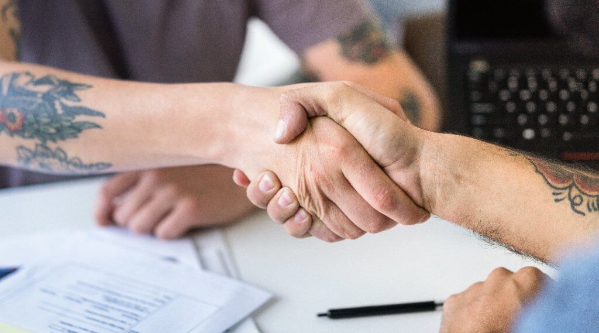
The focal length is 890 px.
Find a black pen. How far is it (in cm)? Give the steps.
Position in the image: (382, 310)
Edges: (317, 315), (442, 305)
Apparent size = √((442 - 317)² + (315 - 305)²) = 125 px
Physical size ≈ 12.0 cm
Distance from the camera = focal length · physical size / apparent size = 890 · 12.0 / 125 = 85.4 cm
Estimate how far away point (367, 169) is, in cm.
88.2
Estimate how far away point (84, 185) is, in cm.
113.7
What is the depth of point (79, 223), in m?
1.04
